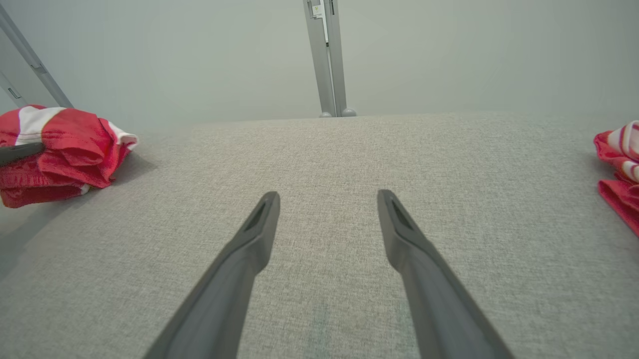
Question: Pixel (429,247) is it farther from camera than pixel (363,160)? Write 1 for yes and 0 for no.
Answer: 0

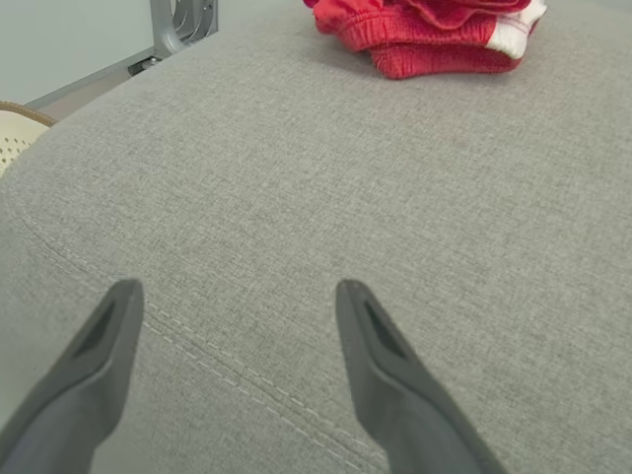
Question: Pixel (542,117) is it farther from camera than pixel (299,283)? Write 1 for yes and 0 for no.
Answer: 1

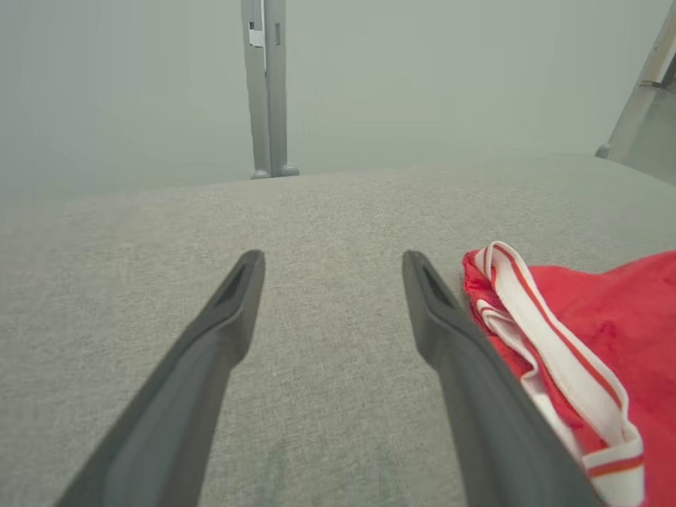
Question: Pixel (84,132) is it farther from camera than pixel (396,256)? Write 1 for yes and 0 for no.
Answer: 1

